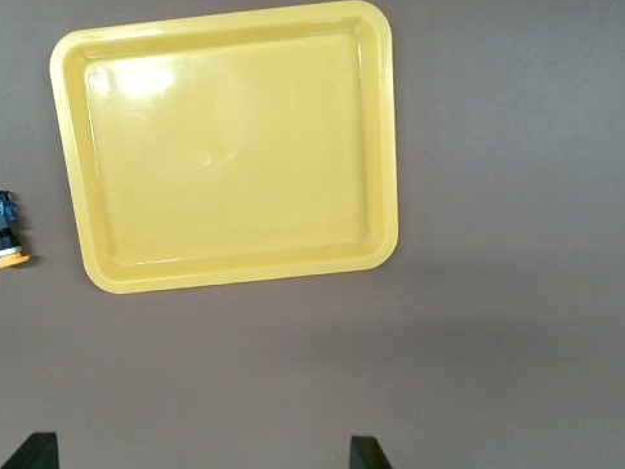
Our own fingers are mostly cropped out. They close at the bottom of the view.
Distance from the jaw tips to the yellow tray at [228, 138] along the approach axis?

15.0 inches

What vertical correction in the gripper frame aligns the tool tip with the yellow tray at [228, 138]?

5.9 inches up

